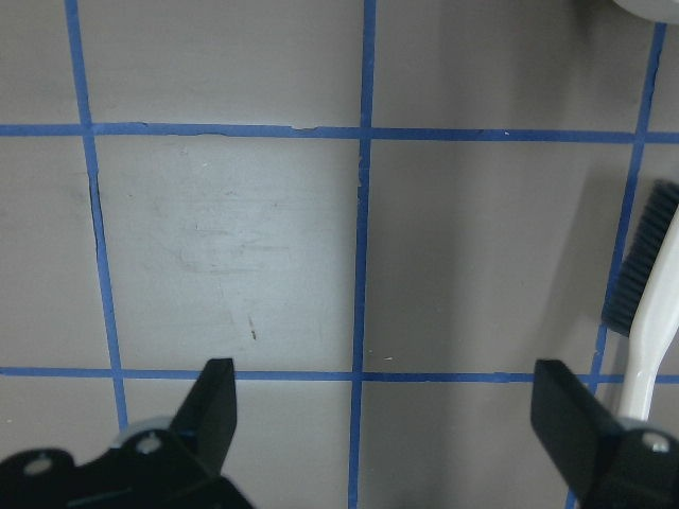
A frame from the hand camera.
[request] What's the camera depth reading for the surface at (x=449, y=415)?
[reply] 509 mm.
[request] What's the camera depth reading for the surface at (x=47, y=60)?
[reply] 409 mm.
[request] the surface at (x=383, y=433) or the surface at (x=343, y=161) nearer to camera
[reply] The surface at (x=343, y=161).
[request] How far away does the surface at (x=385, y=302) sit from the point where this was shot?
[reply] 473 mm.
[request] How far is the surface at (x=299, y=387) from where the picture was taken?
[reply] 498 mm.
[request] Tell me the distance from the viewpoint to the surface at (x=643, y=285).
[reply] 454 mm.
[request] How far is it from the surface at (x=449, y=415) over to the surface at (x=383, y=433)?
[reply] 70 mm.
